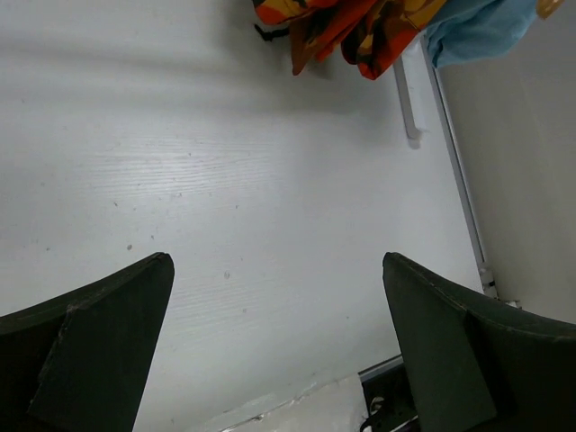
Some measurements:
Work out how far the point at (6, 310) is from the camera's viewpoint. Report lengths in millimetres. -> 303 millimetres
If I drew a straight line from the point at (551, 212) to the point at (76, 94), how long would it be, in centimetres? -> 71.8 centimetres
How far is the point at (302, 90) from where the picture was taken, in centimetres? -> 51.5 centimetres
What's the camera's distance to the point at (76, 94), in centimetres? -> 36.3 centimetres
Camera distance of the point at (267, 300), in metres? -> 0.425 metres
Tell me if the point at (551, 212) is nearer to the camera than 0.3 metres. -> no
